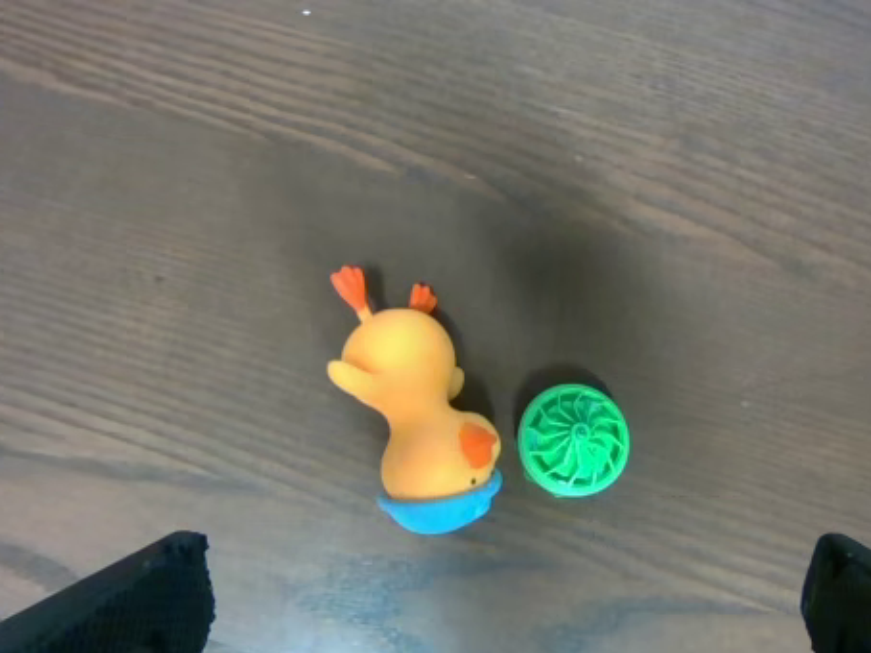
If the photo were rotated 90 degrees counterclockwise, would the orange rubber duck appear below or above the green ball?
below
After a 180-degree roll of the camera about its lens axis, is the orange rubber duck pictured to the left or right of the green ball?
right
